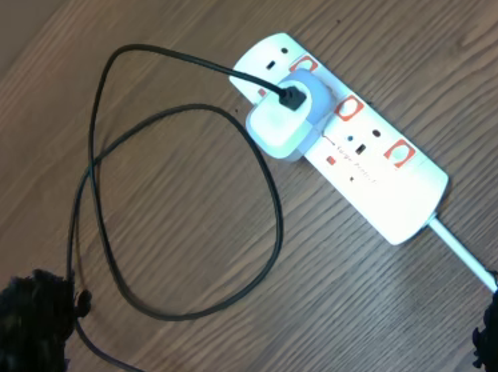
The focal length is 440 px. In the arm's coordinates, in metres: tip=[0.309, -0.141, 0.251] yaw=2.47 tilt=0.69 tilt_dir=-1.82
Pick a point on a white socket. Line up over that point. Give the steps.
White socket: at (362, 154)
Spot straight below the gripper: (394, 245)
Error right in the picture ≈ -0.019 m
Error up in the picture ≈ 0.068 m
Picture right, in the arm's axes = (cos(yaw), sin(yaw)) = (cos(2.47), sin(2.47)) = (-0.783, 0.622)
Picture up, in the arm's axes = (-sin(yaw), cos(yaw)) = (-0.622, -0.783)
Move = error right × picture right + error up × picture up = -0.019 × (-0.783, 0.622) + 0.068 × (-0.622, -0.783) = (-0.027, -0.065) m
Target = tip + move = (0.309, -0.141) + (-0.027, -0.065) = (0.282, -0.206) m
Distance to move = √((-0.027)² + (-0.065)²) = 0.070 m
Lined up already (within 0.02 m)? 0.070 ≥ 0.02, so no
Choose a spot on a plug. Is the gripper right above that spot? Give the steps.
Plug: at (286, 120)
Spot straight below the gripper: (394, 245)
Error right in the picture ≈ -0.070 m
Error up in the picture ≈ 0.091 m
Picture right, in the arm's axes = (cos(yaw), sin(yaw)) = (cos(2.47), sin(2.47)) = (-0.783, 0.622)
Picture up, in the arm's axes = (-sin(yaw), cos(yaw)) = (-0.622, -0.783)
Move = error right × picture right + error up × picture up = -0.070 × (-0.783, 0.622) + 0.091 × (-0.622, -0.783) = (-0.002, -0.115) m
Target = tip + move = (0.309, -0.141) + (-0.002, -0.115) = (0.307, -0.256) m
Distance to move = √((-0.002)² + (-0.115)²) = 0.115 m
Lined up (within 0.02 m)? 0.115 ≥ 0.02, so no
